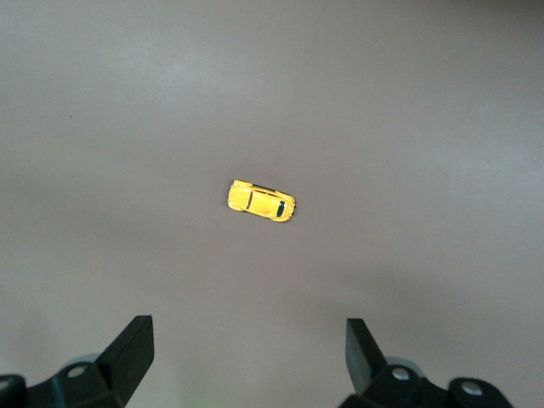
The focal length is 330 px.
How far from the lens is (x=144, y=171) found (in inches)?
21.58

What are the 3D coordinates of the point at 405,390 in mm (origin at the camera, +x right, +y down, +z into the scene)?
(39, 55, 97)

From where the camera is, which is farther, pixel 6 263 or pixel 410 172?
pixel 6 263

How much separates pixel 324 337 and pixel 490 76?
0.492 metres

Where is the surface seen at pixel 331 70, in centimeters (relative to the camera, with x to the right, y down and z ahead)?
(8.8, -20.8, 50.6)

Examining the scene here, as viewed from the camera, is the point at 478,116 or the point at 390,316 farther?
the point at 390,316

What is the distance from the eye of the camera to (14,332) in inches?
23.91

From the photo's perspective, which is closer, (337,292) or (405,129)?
(405,129)

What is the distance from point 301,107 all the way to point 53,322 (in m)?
0.588

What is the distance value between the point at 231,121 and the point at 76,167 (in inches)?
10.93

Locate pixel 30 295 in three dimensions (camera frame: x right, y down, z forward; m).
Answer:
(-0.445, 0.164, 0.595)

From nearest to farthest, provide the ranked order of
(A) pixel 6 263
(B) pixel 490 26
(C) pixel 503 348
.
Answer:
(B) pixel 490 26 → (C) pixel 503 348 → (A) pixel 6 263

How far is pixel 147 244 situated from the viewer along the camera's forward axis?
1.857 feet

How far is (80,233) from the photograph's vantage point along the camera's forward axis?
1.873 ft

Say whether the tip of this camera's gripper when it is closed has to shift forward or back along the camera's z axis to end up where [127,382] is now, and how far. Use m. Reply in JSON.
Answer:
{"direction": "back", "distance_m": 0.039}

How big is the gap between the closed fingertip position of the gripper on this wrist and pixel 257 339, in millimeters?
451

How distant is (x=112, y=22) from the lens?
51.8 cm

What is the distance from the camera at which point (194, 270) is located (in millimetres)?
568

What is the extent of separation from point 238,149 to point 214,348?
35.5cm

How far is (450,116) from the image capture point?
0.504 meters

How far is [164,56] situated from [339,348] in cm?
56.6

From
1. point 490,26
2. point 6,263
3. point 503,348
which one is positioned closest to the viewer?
point 490,26

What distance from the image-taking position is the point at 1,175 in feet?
1.853

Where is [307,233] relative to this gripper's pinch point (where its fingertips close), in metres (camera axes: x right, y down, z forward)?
(0.066, -0.013, 0.382)

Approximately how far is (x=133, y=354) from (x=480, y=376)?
0.636m

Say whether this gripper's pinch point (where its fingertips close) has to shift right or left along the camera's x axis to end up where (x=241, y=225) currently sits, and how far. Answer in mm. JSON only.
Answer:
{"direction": "left", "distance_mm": 43}

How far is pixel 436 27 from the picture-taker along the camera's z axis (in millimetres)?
487
